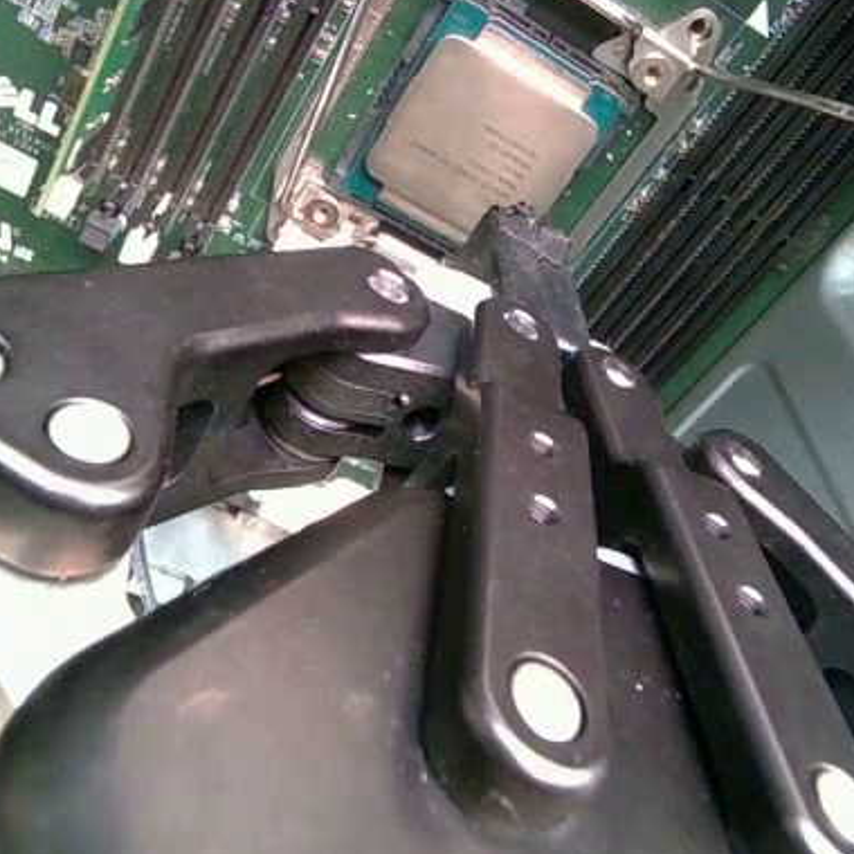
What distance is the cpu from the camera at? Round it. 0.20 meters
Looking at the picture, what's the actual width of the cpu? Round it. 0.04 meters
